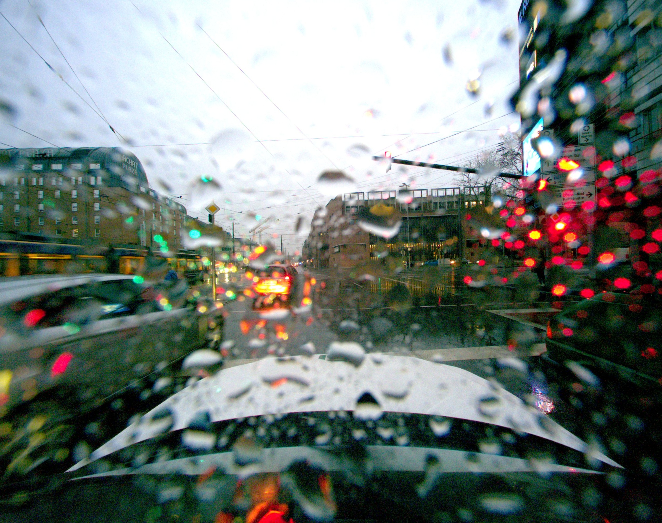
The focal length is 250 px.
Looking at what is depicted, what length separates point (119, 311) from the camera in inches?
99.7

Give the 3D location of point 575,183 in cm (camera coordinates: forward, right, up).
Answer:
(1179, 1139, 360)

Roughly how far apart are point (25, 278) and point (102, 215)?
6976 cm

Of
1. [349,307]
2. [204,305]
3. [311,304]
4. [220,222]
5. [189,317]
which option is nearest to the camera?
[189,317]

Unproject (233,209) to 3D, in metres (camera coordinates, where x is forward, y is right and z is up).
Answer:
(10.94, -4.51, 2.22)

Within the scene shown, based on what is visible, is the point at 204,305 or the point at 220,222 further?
the point at 220,222

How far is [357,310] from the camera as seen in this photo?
7850 millimetres

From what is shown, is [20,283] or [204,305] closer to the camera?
[20,283]

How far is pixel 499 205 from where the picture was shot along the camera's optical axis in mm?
13340

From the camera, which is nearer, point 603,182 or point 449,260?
point 603,182

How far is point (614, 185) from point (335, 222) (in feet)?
209

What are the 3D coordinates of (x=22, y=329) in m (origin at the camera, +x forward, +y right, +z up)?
(1.86, -2.35, -0.51)

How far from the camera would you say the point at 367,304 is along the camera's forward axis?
8.72 meters

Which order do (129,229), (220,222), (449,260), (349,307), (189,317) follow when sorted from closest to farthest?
(189,317) < (349,307) < (220,222) < (449,260) < (129,229)

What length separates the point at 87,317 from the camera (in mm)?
2317

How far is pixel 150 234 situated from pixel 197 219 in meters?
67.3

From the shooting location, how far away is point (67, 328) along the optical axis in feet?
6.86

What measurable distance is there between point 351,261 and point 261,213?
184 ft

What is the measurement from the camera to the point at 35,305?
7.00 ft

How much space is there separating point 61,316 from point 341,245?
66.4m

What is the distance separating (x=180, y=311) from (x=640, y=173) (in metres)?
17.0

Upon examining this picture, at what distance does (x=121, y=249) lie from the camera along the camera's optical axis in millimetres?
15888

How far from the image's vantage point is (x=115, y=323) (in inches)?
97.2
